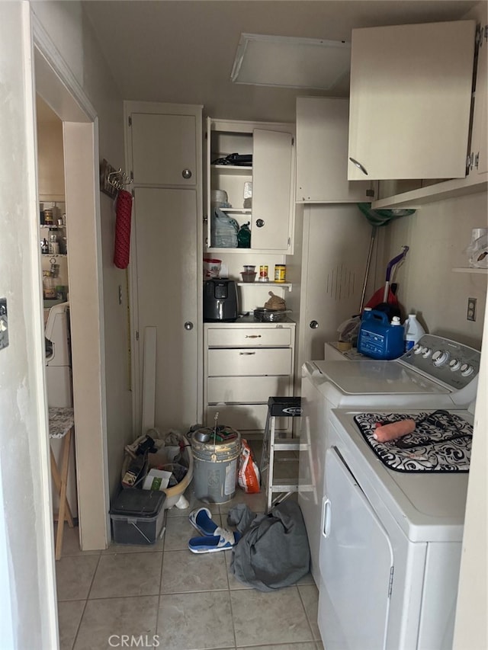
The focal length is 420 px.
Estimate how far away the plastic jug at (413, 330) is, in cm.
198.8
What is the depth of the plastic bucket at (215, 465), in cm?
229.9
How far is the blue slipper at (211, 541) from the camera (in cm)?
197.9
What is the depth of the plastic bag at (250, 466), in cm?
244.3
